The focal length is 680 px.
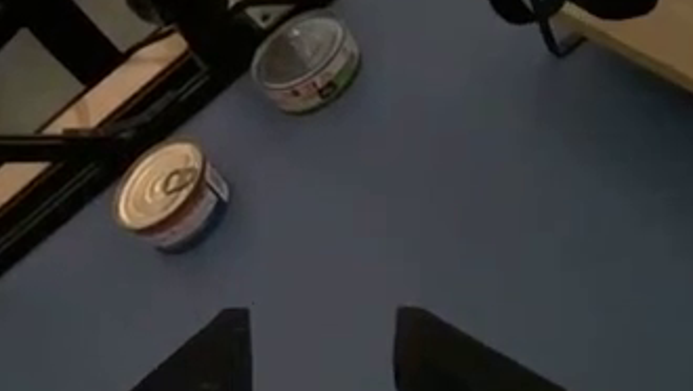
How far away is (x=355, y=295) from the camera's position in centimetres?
42.5

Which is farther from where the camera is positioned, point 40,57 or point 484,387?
point 40,57

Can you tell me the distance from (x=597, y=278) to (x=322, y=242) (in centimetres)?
17.5

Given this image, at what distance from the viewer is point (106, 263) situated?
1.844ft

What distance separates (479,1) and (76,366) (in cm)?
41.5

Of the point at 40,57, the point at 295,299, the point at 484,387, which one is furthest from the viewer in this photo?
the point at 40,57

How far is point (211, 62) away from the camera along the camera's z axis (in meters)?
0.63

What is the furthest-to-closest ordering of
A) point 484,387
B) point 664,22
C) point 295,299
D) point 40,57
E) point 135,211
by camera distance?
point 40,57 → point 135,211 → point 295,299 → point 664,22 → point 484,387

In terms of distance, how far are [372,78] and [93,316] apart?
0.957ft

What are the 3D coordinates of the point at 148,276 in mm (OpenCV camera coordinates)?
(-158, 64, 525)

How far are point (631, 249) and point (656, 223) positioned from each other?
1.8 centimetres

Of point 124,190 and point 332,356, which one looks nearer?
point 332,356

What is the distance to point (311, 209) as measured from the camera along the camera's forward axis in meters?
0.49

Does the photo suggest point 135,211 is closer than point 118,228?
Yes

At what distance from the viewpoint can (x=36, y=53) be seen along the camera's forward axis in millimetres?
1072

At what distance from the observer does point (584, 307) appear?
356 mm

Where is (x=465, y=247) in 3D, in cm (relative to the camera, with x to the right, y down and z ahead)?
(6.7, 3.0, 41.0)

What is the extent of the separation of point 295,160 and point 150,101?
21.6 cm

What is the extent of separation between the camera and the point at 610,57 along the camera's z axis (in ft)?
1.47

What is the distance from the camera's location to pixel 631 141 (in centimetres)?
40.4

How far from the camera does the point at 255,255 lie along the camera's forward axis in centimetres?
48.6

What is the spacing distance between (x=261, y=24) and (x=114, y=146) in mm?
180

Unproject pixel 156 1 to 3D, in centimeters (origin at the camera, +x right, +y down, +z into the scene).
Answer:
(-16.1, -16.4, 56.4)
